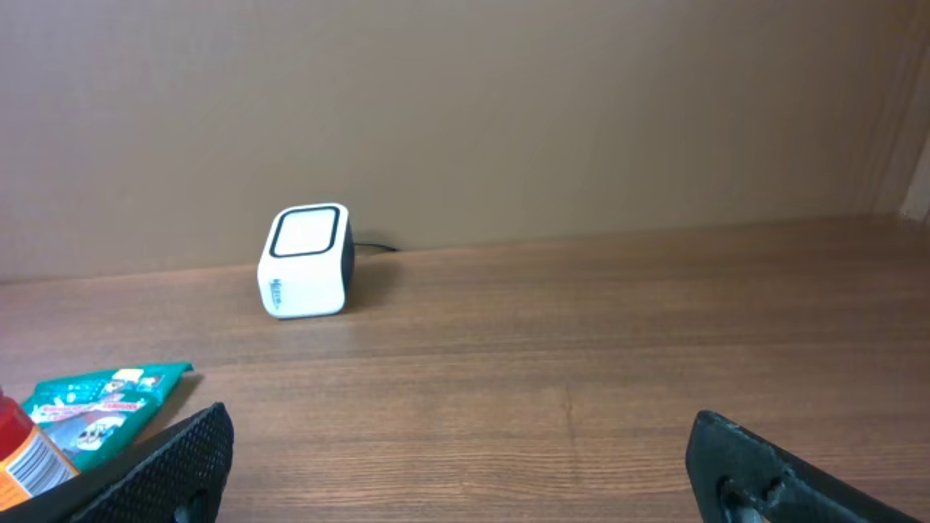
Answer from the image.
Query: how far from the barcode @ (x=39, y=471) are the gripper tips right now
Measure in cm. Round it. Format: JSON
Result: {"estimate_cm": 23}
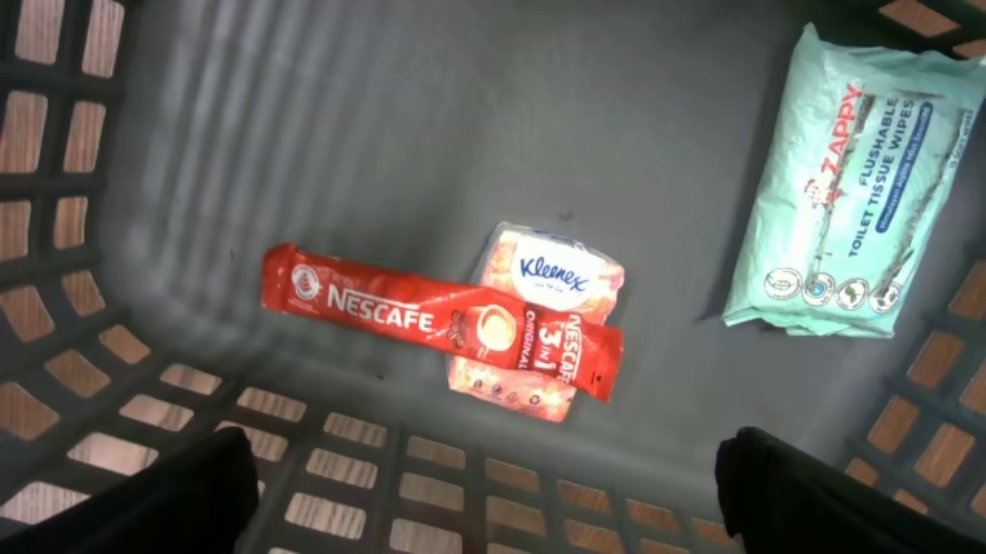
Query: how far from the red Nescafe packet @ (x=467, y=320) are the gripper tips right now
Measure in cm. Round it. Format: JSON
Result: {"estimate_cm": 11}
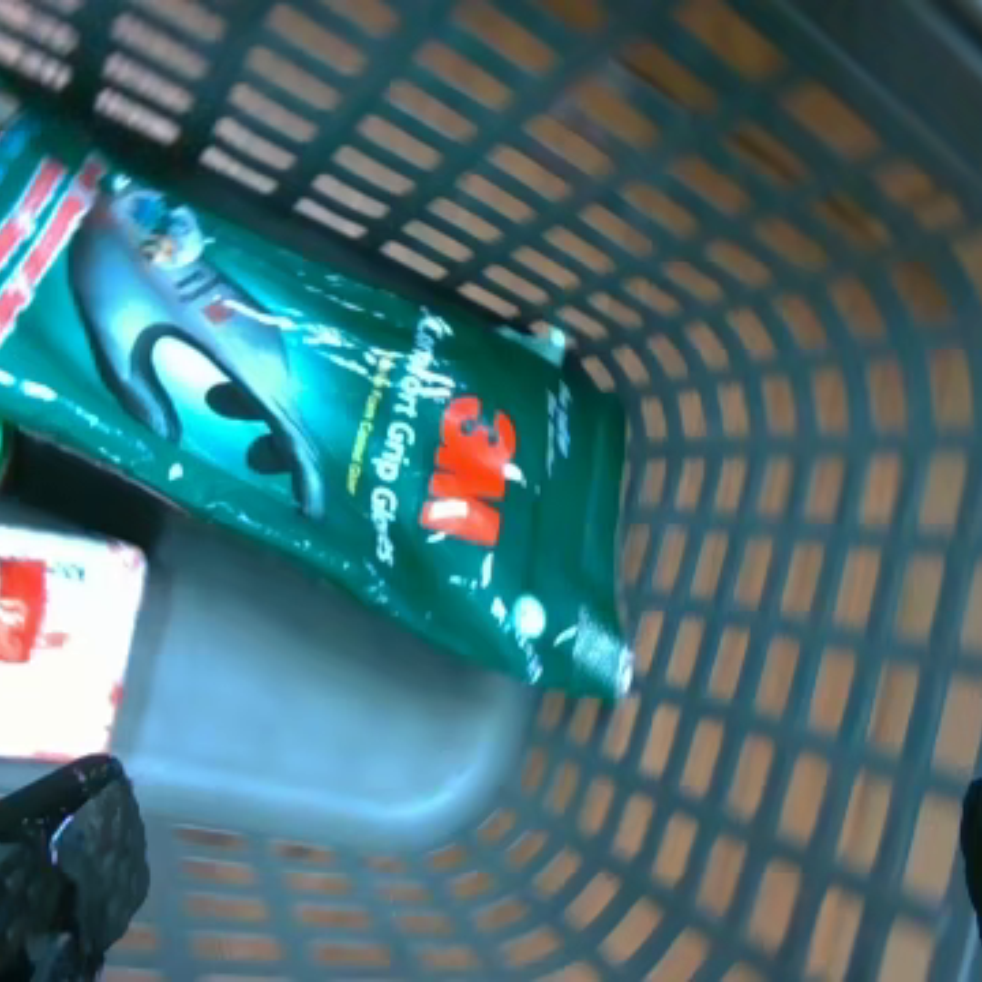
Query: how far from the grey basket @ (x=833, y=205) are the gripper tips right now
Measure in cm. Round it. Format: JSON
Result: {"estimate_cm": 21}
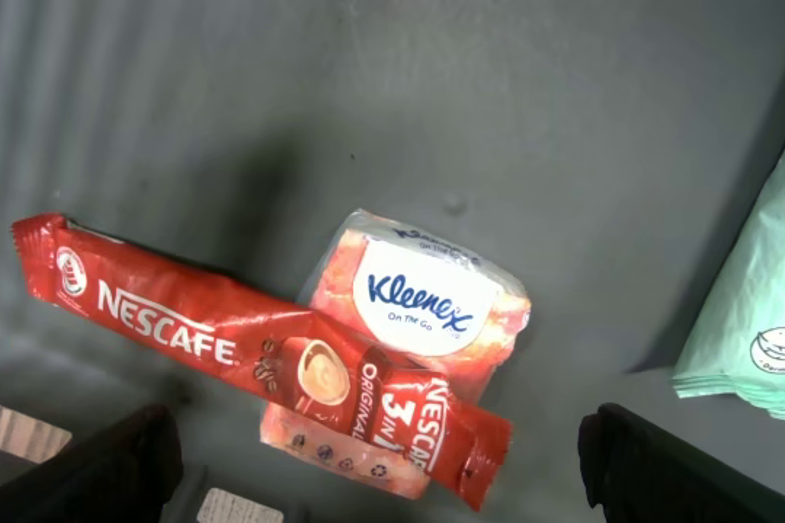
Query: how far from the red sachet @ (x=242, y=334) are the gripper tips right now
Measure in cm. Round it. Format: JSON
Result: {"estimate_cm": 5}
